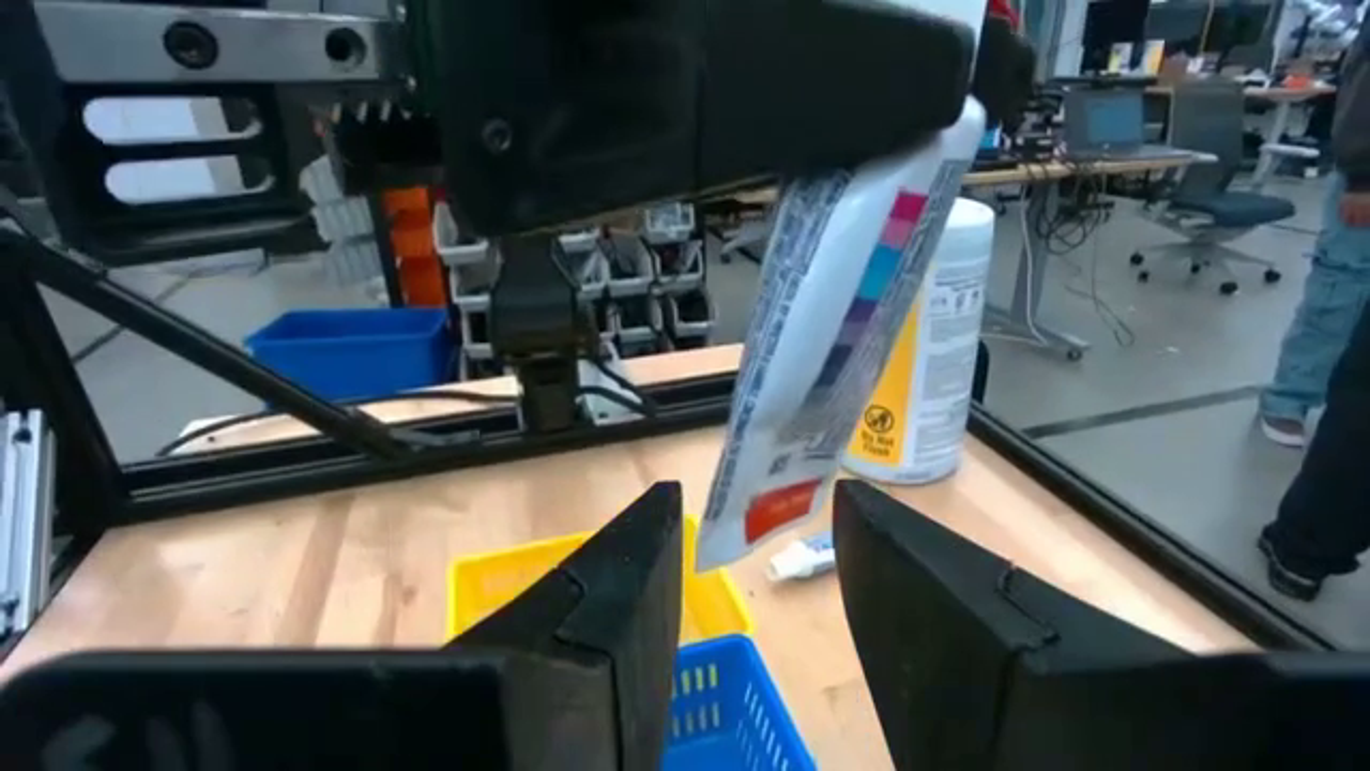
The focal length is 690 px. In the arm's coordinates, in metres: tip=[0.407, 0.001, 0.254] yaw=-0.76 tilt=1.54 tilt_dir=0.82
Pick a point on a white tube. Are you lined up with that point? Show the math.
White tube: pixel (859, 221)
Going straight down, the gripper lands at: (755, 507)
Error right in the image ≈ 0.016 m
Error up in the image ≈ 0.000 m
Image right, in the arm's axes = (cos(yaw), sin(yaw)) = (cos(-0.76), sin(-0.76)) = (0.725, -0.689)
Image up, in the arm's axes = (-sin(yaw), cos(yaw)) = (0.689, 0.725)
Move = error right × image right + error up × image up = 0.016 × (0.725, -0.689) + 0.000 × (0.689, 0.725) = (0.012, -0.011) m
New position = tip + move = (0.407, 0.001) + (0.012, -0.011) = (0.419, -0.010) m
Length of the move = √(0.012² + (-0.011)²) = 0.016 m
Lined up (within 0.02 m)? 0.016 < 0.02, so yes
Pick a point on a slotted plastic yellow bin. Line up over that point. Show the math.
Slotted plastic yellow bin: pixel (493, 577)
Going straight down, the gripper lands at: (755, 507)
Error right in the image ≈ -0.141 m
Error up in the image ≈ 0.241 m, after correcting for the viewing angle (in raw pixels, the point is below the landing spot)
Image right, in the arm's axes = (cos(yaw), sin(yaw)) = (cos(-0.76), sin(-0.76)) = (0.725, -0.689)
Image up, in the arm's axes = (-sin(yaw), cos(yaw)) = (0.689, 0.725)
Move = error right × image right + error up × image up = -0.141 × (0.725, -0.689) + 0.241 × (0.689, 0.725) = (0.064, 0.272) m
New position = tip + move = (0.407, 0.001) + (0.064, 0.272) = (0.471, 0.273) m
Length of the move = √(0.064² + 0.272²) = 0.279 m
Already lined up (within 0.02 m)? 0.279 ≥ 0.02, so no
